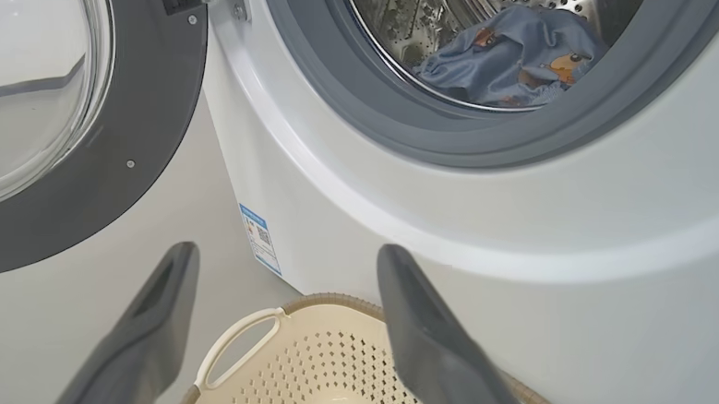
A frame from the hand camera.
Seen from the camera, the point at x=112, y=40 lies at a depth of 34.9 centimeters.
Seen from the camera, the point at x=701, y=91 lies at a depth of 22.1 centimeters.
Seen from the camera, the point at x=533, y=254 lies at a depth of 32.9 centimeters.
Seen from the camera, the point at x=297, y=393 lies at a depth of 48.5 centimeters.
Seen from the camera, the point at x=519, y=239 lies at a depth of 33.5 centimeters.
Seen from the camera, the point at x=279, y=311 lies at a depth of 44.1 centimeters.
